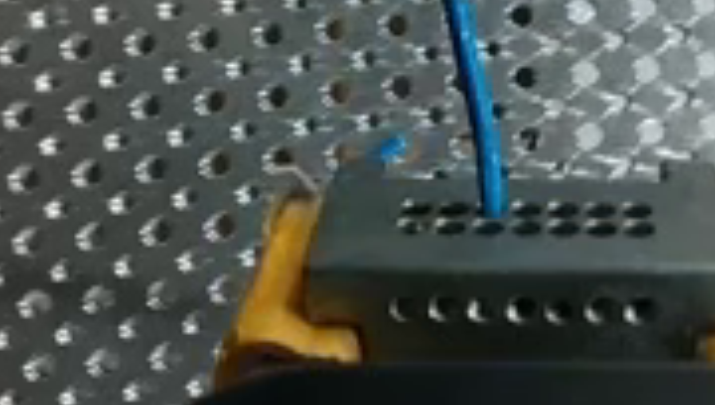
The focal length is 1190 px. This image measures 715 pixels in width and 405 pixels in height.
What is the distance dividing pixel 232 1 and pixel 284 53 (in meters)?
0.03

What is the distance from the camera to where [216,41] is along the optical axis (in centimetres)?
40.8

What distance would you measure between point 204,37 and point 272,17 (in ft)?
0.08

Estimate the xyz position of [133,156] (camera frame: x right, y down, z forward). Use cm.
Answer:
(-7.3, -1.5, 40.9)

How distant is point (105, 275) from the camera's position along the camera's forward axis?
41.3 cm

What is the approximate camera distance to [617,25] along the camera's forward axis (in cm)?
38.5

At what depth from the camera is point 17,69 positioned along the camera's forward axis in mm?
414

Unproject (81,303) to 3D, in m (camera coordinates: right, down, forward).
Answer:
(-0.090, 0.033, 0.414)

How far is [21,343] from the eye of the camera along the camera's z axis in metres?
0.42

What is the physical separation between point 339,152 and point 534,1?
82mm

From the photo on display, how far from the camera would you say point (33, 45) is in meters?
0.41

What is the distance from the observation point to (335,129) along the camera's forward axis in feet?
1.31

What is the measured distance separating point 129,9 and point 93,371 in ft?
0.40

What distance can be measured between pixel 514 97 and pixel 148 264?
0.13 metres

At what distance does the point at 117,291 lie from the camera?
0.41 meters

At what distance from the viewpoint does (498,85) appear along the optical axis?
0.39 metres

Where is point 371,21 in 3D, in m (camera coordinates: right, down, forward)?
(0.005, -0.060, 0.396)
